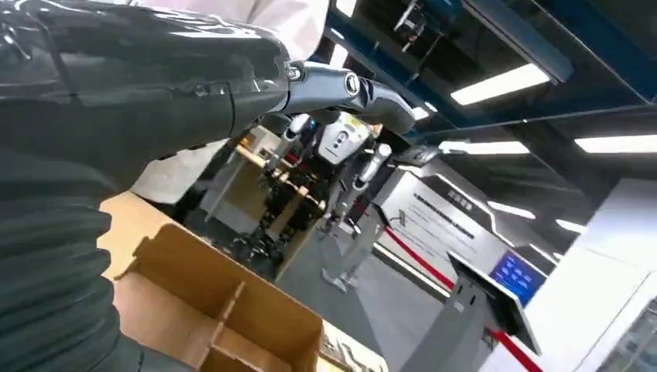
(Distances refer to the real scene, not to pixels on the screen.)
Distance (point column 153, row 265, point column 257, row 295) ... 10.7 centimeters
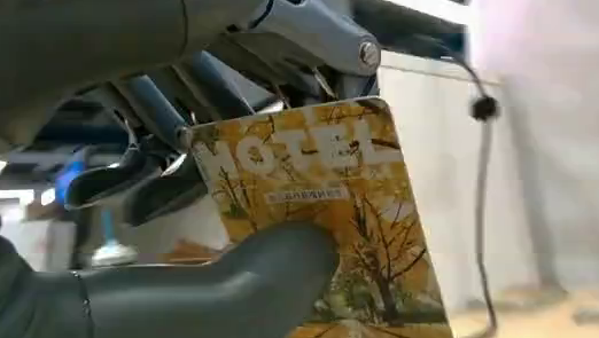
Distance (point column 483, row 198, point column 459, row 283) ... 9.9 centimeters
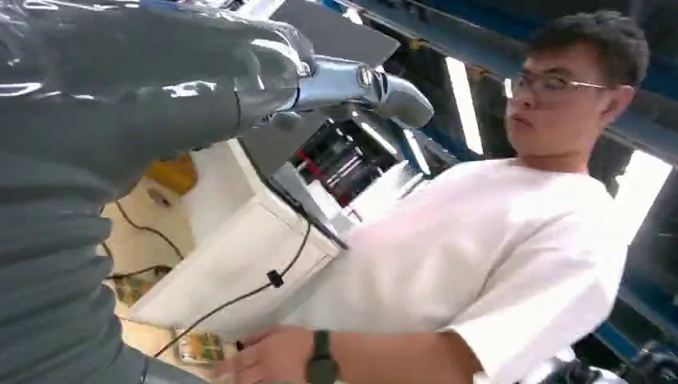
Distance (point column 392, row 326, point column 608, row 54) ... 57.1 centimeters
